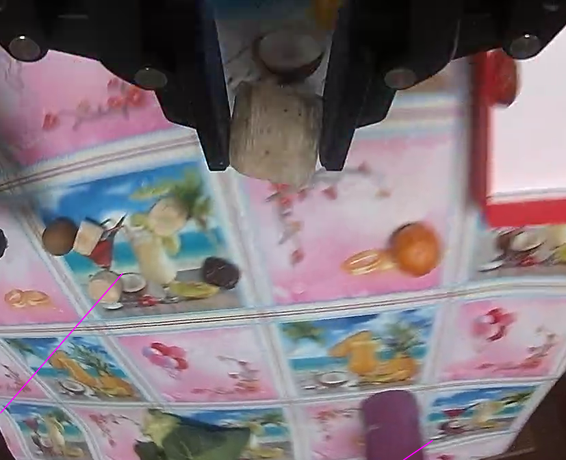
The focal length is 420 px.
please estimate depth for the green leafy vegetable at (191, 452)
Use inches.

About 16.4 in.

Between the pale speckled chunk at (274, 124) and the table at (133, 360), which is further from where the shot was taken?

The table is deeper.

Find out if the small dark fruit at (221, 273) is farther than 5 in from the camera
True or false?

true

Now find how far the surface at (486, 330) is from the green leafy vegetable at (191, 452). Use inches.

Approximately 13.2 in.

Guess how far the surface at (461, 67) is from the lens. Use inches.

Approximately 7.6 in.

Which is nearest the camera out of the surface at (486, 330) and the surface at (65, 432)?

Looks like the surface at (486, 330).

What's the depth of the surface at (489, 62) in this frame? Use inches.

I'd estimate 6.3 in.

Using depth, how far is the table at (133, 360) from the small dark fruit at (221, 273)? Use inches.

6.2 in

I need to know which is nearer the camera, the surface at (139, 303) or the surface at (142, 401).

The surface at (139, 303) sits closer.

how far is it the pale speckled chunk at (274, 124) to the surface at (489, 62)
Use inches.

4.4 in

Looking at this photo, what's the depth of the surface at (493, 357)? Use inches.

Depth: 14.0 in.

